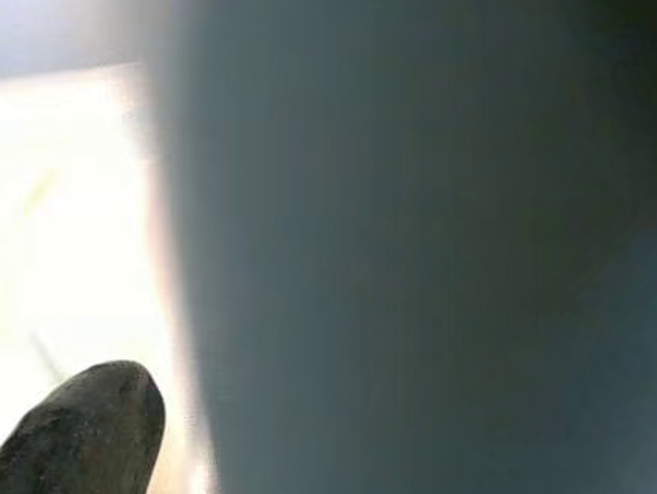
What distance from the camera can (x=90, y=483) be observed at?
2.56 inches

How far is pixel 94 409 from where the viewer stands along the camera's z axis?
0.238 ft

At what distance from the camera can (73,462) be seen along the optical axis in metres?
0.064

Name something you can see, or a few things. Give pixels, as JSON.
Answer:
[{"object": "leg", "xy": [455, 292]}]

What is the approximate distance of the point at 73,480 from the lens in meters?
0.063

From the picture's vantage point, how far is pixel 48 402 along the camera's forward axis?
3.12 inches
